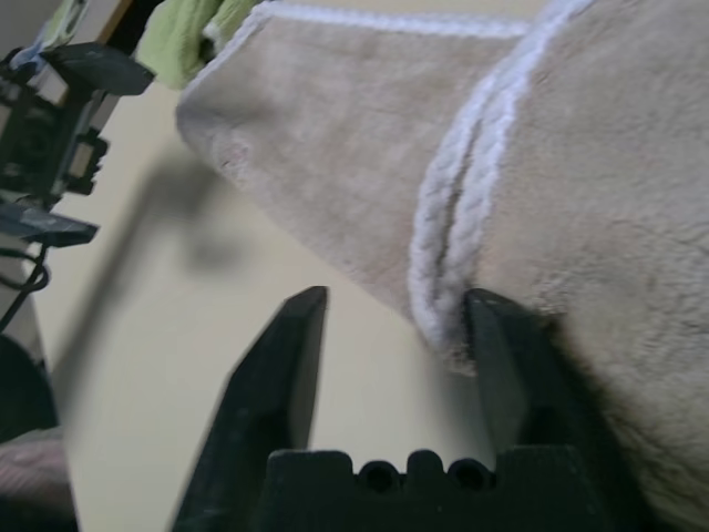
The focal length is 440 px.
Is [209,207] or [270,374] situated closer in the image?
[270,374]

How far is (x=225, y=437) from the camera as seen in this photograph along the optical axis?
0.235 feet

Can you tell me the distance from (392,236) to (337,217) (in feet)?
0.109

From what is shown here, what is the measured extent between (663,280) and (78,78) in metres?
0.270

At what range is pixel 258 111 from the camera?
263 mm

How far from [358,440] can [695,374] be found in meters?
0.099

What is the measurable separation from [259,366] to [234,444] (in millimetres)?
20

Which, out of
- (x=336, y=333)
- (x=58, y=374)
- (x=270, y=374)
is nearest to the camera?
(x=270, y=374)

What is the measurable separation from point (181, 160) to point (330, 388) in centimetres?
25.0

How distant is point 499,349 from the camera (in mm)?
95

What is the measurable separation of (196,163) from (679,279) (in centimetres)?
30.2

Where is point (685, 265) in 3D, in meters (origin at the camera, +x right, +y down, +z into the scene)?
(0.075, -0.001, 0.096)

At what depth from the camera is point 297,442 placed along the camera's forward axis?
8.4cm

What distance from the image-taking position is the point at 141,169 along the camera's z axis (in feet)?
1.270

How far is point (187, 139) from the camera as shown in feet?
0.923

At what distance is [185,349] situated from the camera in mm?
235

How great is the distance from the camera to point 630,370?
10.1cm

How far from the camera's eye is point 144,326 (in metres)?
0.272

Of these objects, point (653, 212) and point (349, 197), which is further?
point (349, 197)

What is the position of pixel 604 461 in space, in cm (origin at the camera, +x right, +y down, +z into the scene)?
(4.0, 3.0, 6.7)

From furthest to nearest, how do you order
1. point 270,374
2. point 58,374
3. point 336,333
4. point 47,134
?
point 58,374 > point 47,134 > point 336,333 > point 270,374

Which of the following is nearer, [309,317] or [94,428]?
[309,317]

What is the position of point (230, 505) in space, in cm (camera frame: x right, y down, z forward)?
(-1.7, 3.4, 6.2)
